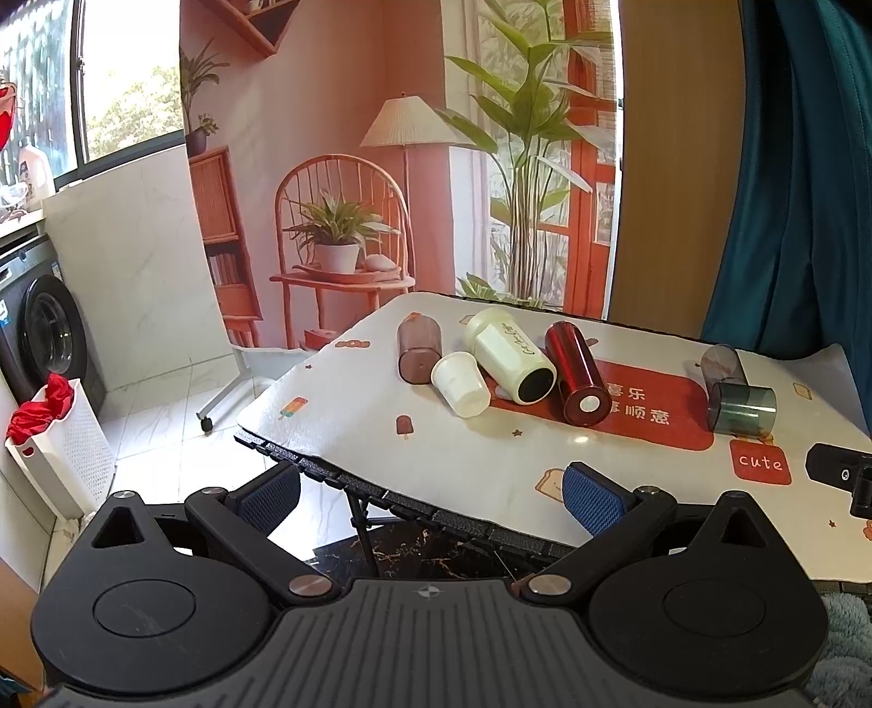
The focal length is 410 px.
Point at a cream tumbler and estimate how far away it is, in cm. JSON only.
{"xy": [510, 355], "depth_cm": 51.7}
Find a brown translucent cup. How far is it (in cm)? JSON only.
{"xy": [418, 349], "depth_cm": 55.8}
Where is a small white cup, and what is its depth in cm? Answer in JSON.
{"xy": [460, 384], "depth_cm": 50.1}
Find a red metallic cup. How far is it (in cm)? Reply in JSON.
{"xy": [577, 372], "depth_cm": 50.2}
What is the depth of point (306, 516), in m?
1.000
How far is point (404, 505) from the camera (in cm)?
40.4
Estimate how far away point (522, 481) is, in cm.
42.1
